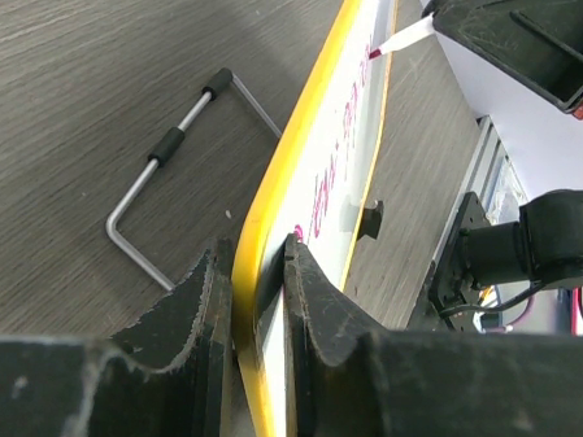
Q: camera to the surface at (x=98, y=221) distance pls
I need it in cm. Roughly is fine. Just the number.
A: 25
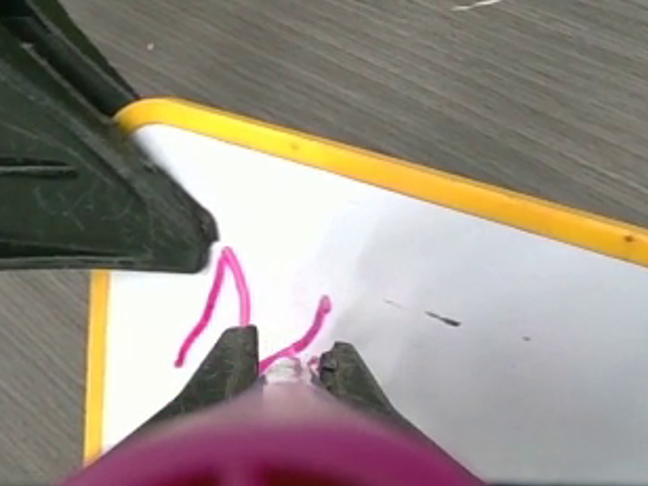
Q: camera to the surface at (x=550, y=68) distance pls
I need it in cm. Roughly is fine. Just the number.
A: 32
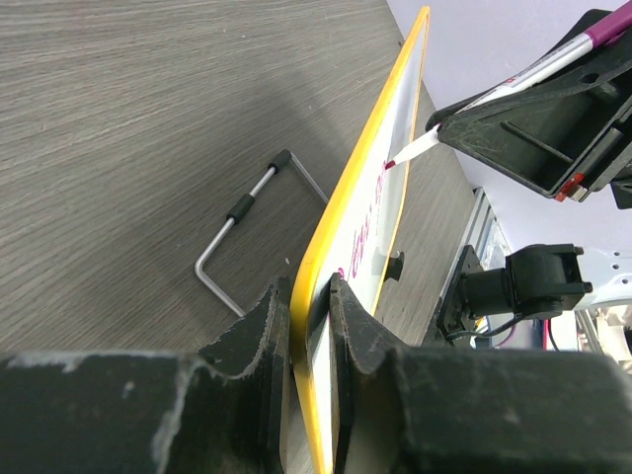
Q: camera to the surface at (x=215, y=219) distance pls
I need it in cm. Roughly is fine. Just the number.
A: 28
